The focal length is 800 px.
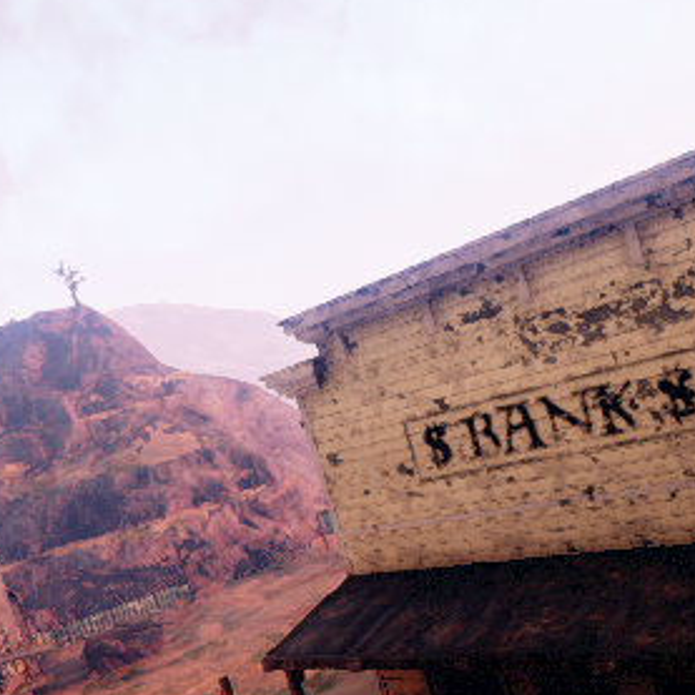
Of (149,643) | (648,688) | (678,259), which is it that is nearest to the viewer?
(678,259)

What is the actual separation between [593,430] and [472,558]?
3.08 m

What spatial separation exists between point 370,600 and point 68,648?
2753 centimetres

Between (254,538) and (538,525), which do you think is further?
(254,538)

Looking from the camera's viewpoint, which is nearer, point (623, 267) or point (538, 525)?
point (623, 267)

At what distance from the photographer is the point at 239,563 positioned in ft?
135

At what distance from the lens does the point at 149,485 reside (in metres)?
46.2

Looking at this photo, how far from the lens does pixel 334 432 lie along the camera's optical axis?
14.0 m

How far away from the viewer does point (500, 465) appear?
11830 millimetres

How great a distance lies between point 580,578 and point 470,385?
10.7 feet

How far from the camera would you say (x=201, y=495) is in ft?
152

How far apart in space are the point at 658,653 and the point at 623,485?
285cm

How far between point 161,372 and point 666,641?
6078 cm

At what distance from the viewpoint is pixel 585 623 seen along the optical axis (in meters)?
9.29

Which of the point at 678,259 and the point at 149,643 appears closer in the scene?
the point at 678,259

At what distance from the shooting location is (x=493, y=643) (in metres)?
9.80

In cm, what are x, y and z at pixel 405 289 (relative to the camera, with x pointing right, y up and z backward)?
(93, 82, -1234)

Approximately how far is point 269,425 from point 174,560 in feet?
88.2

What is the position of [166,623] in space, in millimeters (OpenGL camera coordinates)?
(-7834, -12319, -35031)

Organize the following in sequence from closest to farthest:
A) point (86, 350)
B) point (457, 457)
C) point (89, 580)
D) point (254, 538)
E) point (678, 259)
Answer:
1. point (678, 259)
2. point (457, 457)
3. point (89, 580)
4. point (254, 538)
5. point (86, 350)

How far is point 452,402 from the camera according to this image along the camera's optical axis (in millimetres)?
12279

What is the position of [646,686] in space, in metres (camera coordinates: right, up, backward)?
(4.25, -4.81, -10.66)

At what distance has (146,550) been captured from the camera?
40.9 m
